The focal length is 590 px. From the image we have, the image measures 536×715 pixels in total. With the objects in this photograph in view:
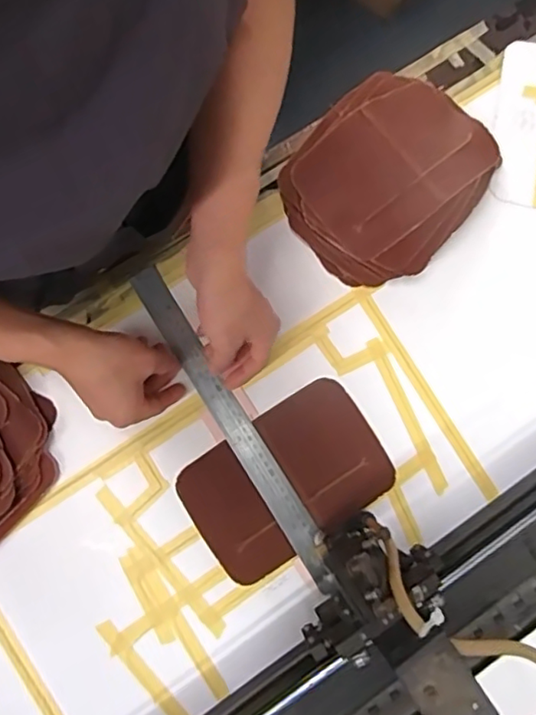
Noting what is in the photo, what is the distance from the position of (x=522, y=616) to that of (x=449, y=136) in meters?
0.44

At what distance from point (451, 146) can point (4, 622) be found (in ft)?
2.06

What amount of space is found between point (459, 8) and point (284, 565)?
1491 millimetres

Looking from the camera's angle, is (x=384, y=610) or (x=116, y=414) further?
(x=116, y=414)

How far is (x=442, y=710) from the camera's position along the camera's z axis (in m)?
0.38

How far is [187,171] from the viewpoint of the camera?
497mm

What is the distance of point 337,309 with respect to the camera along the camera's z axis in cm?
62.8

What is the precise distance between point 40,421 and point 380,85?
0.48 m

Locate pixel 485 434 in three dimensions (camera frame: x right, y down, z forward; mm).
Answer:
(225, 78, 632)

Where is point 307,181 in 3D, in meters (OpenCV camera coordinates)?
(0.040, -0.181, 0.597)

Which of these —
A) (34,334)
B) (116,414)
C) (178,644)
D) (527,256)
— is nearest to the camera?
(34,334)

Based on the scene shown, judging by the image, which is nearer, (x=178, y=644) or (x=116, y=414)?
(x=116, y=414)

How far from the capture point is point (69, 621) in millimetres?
563

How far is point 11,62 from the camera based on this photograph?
257 mm

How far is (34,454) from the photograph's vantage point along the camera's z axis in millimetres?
550

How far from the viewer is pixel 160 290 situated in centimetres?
60.7

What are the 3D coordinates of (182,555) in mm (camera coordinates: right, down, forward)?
(-84, 190, 582)

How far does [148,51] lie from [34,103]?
66 mm

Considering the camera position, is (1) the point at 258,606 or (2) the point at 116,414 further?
(1) the point at 258,606

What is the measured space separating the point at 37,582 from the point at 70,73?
46.8 cm

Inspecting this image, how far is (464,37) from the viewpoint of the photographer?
2.183ft

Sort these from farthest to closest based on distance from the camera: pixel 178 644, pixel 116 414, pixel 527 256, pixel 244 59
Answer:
pixel 527 256 → pixel 178 644 → pixel 116 414 → pixel 244 59

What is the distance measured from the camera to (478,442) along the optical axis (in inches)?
24.90
